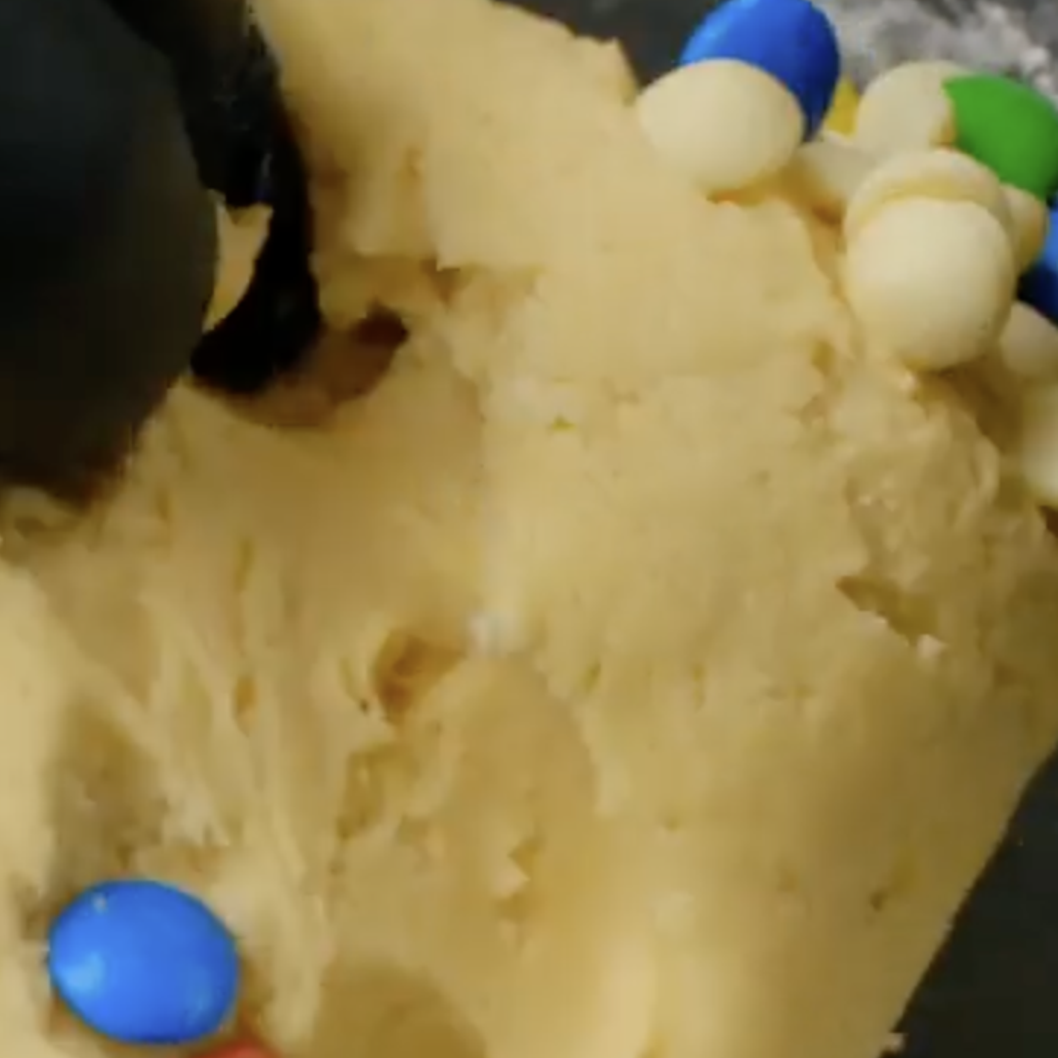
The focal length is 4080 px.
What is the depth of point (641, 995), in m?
0.29
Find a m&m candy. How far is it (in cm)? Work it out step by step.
Position in the image: (144, 964)
Edges: (52, 928), (235, 1000)
Size in the image = sqrt((235 - 52)^2 + (1000 - 928)^2) = 197 px
Actual size: about 1.3 cm
Depth = focal length * actual size / size in the image = 4080 * 1.3 / 197 = 26.9 cm
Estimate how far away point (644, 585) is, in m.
0.28
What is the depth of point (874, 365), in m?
0.29
